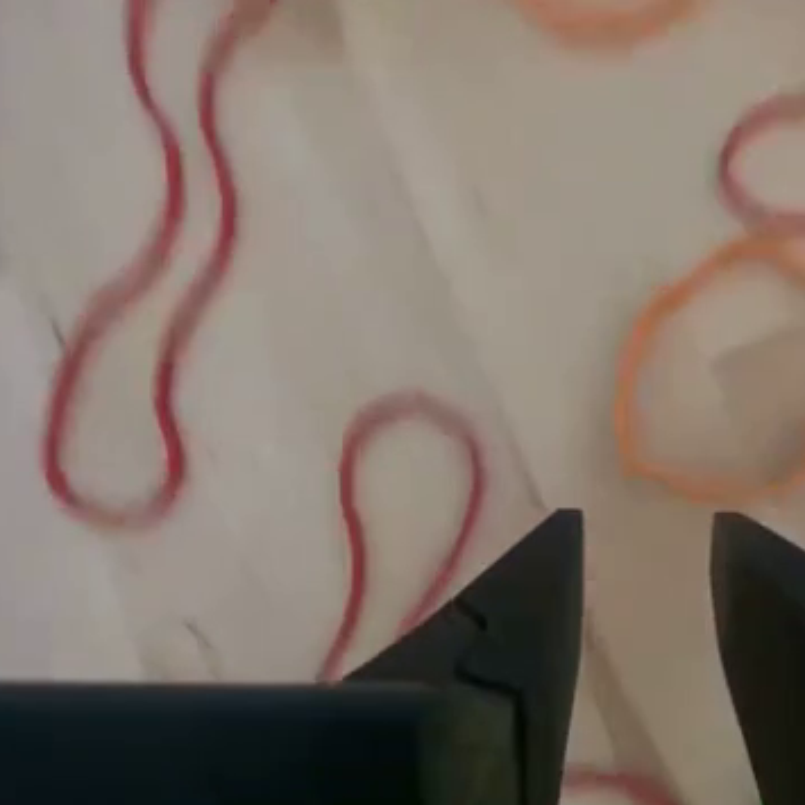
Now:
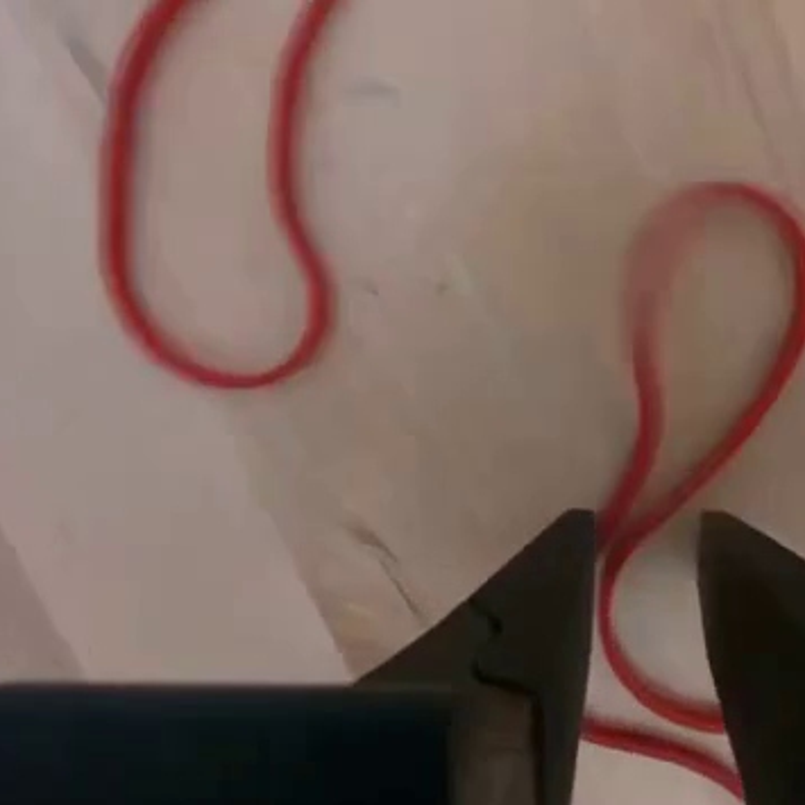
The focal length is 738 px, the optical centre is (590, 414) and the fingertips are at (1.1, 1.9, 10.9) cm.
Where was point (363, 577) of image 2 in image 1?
[186, 659]
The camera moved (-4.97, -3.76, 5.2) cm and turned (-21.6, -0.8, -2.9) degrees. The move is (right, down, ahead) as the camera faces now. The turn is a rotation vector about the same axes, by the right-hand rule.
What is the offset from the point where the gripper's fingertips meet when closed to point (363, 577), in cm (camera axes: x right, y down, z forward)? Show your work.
Same point in image 1: (186, 659)
Lens distortion: small
With the camera's turn undone = (186, 659) rotated by (21.6, 0.8, 2.9) degrees = (213, 353)
Parallax in y = 353 − 577 = -224 px
Pixels from centre = 353 − 414 = -61 px
Depth = (focal length × move down − pixels from centre × move ahead) ÷ parallax = (738 × (-3.76) − (-61) × 5.2) ÷ (-224) = (-2774.88 − (-317.2)) ÷ (-224) = -2457.68 ÷ (-224) = 11.0 cm
Right of the camera = (x − centre x) × depth ÷ focal length = (363 − 590) × 11.0 ÷ 738 = -3.4 cm
Down from the camera = (y − centre y) × depth ÷ focal length = (577 − 414) × 11.0 ÷ 738 = 2.4 cm
From the fingertips = (right, down, depth) − fingertips = (-3.4, 2.4, 11.0) − (1.1, 1.9, 10.9) = (-4.5, 0.5, 0.1) cm
Between the fingers? maybe
